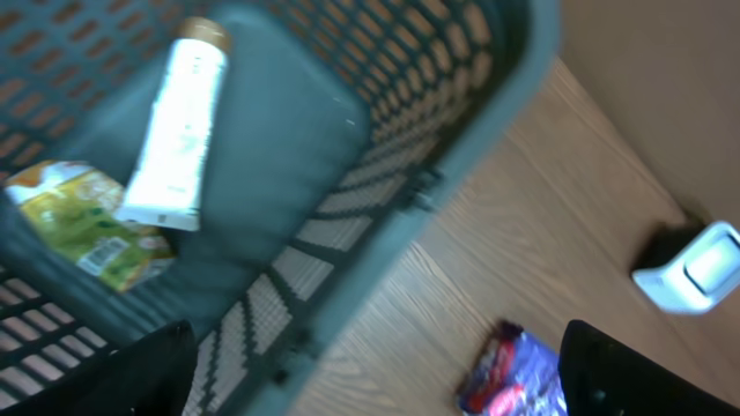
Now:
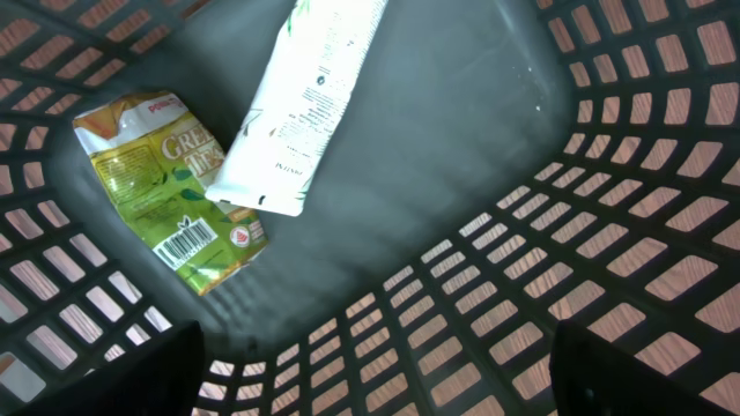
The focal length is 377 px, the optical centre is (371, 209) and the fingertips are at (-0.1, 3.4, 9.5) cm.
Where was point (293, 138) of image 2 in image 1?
[175, 166]
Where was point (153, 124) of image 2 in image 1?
[68, 175]
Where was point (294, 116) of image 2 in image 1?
[173, 151]
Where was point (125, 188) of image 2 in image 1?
[51, 223]
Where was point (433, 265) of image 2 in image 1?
[306, 236]
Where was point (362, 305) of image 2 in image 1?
[258, 284]
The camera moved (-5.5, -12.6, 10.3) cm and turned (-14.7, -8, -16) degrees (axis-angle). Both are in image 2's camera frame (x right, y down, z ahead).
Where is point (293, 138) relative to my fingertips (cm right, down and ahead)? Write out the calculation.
Match in image 1: (175, 166)
Lens distortion: small
With the camera's turn undone = (175, 166) rotated by (14.7, 8, 16) degrees = (258, 22)
Shift in y = 22 - 138 = -116 px
Pixels from centre = 22 - 209 = -187 px
Depth = (focal length * move down - pixels from centre * move ahead) / shift = (377 * (-12.6) - (-187) * 10.3) / (-116) = (-4750.2 - (-1926.1)) / (-116) = -2824.1 / (-116) = 24.3 cm
Right of the camera = (x - centre x) * depth / focal length = (293 - 371) * 24.3 / 377 = -5.0 cm
Down from the camera = (y - centre y) * depth / focal length = (138 - 209) * 24.3 / 377 = -4.6 cm
Offset = (right, down, depth) - fingertips = (-5.0, -4.6, 24.3) - (-0.1, 3.4, 9.5) = (-4.9, -8.0, 14.8) cm
Between the fingers? no
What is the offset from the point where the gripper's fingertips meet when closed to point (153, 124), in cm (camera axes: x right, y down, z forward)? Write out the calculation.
Match in image 1: (68, 175)
Lens distortion: small
With the camera's turn undone = (68, 175) rotated by (14.7, 8, 16) degrees = (159, 6)
Shift in y = 6 - 124 = -118 px
Pixels from centre = 6 - 209 = -203 px
Depth = (focal length * move down - pixels from centre * move ahead) / shift = (377 * (-12.6) - (-203) * 10.3) / (-118) = (-4750.2 - (-2090.9)) / (-118) = -2659.3 / (-118) = 22.5 cm
Right of the camera: about -13.2 cm
Down from the camera: about -5.1 cm
Offset = (right, down, depth) - fingertips = (-13.2, -5.1, 22.5) - (-0.1, 3.4, 9.5) = (-13.1, -8.5, 13.0) cm
Between the fingers? no
